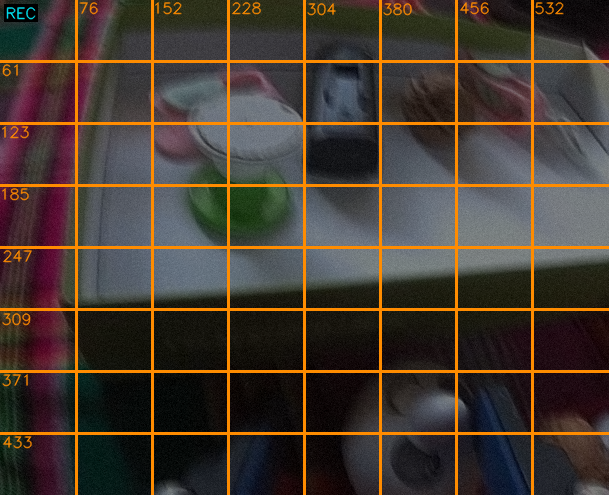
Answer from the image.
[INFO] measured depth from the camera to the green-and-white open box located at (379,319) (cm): 12.5
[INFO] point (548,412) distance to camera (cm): 13.7
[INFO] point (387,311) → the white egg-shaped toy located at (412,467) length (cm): 3.8
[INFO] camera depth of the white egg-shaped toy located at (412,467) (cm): 10.4
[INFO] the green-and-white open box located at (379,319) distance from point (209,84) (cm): 10.1
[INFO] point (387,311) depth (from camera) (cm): 12.3
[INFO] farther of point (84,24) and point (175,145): point (84,24)
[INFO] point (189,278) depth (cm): 14.7
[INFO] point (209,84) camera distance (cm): 16.9
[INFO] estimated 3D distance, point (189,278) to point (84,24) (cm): 17.4
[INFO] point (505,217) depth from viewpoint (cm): 18.6
